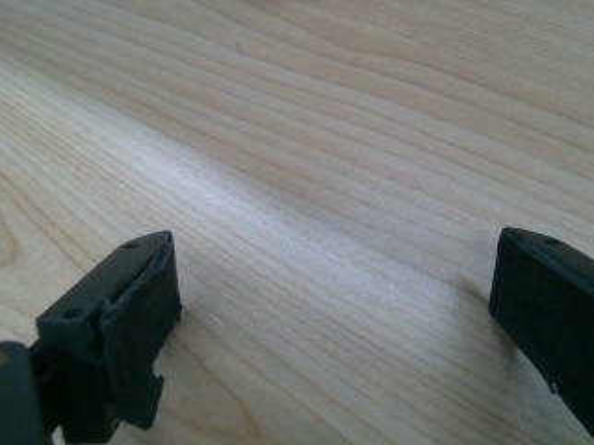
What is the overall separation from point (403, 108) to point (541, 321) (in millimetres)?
85

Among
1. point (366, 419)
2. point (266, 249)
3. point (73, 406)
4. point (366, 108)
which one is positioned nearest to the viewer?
point (73, 406)

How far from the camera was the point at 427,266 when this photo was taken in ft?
0.36

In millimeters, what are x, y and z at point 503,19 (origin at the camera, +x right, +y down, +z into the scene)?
(81, -80, 156)

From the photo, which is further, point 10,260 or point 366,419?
point 10,260

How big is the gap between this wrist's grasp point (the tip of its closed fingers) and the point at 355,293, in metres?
0.01

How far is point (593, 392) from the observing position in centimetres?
6.3

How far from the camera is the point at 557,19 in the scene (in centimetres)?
15.6

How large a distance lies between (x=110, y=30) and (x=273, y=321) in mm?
132

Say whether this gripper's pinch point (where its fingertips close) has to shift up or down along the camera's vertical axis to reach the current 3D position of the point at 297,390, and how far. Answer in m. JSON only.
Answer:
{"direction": "down", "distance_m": 0.033}

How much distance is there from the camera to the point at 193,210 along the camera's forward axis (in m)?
0.12

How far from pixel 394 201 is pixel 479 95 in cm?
5.4

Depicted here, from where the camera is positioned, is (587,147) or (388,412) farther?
(587,147)

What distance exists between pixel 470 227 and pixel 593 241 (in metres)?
0.03

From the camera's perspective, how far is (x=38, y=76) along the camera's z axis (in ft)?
0.48

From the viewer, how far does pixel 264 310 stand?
4.13 inches

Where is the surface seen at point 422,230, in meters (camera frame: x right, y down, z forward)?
(0.036, 0.002, 0.114)

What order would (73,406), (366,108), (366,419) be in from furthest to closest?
(366,108) → (366,419) → (73,406)

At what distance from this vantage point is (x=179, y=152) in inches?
5.09

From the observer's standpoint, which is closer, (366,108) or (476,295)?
(476,295)

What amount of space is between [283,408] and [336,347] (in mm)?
19

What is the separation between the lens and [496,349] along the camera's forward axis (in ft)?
0.32

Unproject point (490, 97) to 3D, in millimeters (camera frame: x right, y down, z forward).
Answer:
(67, -43, 137)

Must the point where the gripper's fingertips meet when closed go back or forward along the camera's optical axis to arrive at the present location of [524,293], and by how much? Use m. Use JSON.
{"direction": "back", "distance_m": 0.035}

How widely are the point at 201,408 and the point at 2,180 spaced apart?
95mm

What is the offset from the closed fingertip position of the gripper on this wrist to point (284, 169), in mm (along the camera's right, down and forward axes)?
(-14, -23, 13)

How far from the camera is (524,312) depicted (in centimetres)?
7.8
